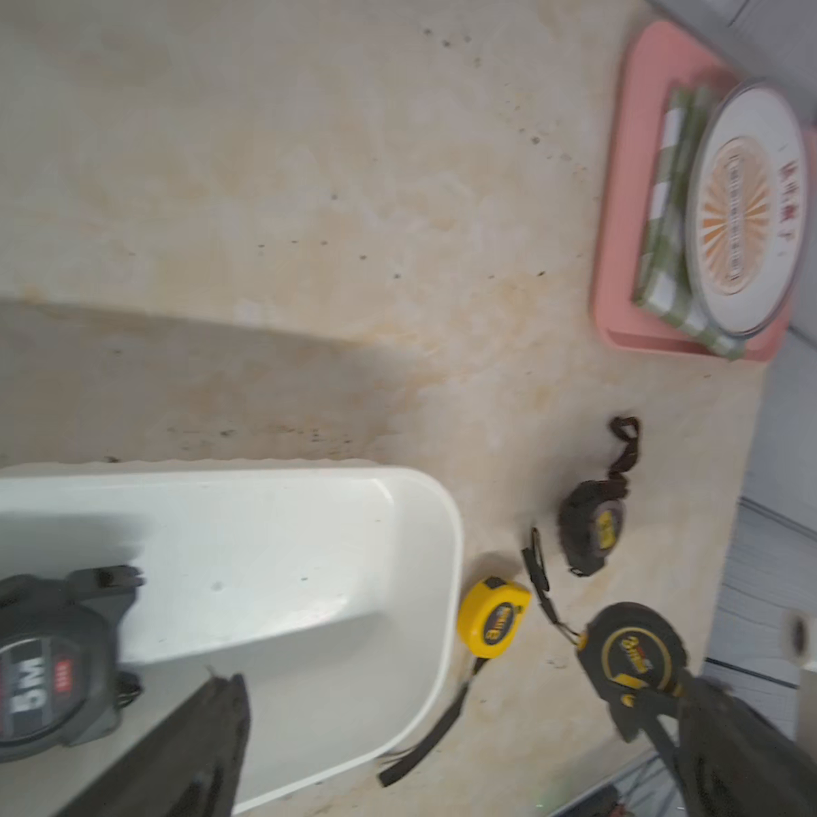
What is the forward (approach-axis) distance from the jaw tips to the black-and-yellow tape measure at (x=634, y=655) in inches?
5.5 inches
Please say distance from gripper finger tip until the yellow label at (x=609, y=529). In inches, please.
12.9 inches
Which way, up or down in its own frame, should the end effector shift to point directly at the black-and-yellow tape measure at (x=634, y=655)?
down
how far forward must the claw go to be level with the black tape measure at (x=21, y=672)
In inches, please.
2.5 inches
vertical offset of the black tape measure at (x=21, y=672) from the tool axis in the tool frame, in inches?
3.1 inches down
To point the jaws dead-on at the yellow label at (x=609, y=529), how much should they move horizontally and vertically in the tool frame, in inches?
5.5 inches right, 6.1 inches down
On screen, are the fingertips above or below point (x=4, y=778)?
above
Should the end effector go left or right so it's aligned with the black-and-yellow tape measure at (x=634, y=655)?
right
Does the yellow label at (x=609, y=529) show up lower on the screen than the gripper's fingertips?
no
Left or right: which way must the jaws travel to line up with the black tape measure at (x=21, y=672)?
left
